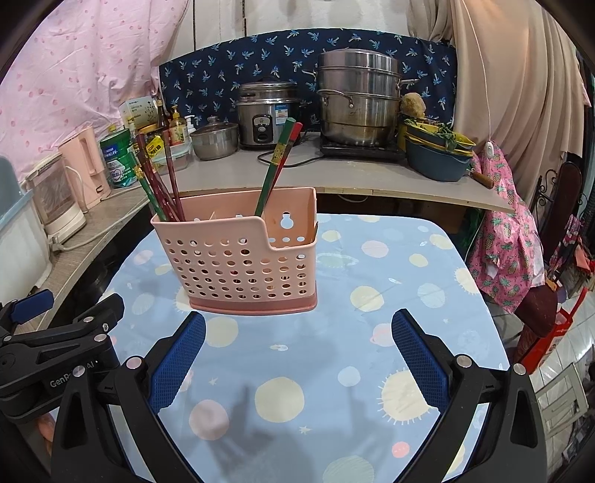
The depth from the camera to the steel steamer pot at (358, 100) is 55.6 centimetres.
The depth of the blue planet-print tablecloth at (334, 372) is 23.0 centimetres.
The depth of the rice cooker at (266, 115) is 69.5 centimetres.
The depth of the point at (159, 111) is 78.2 centimetres.
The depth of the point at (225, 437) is 17.0 centimetres.
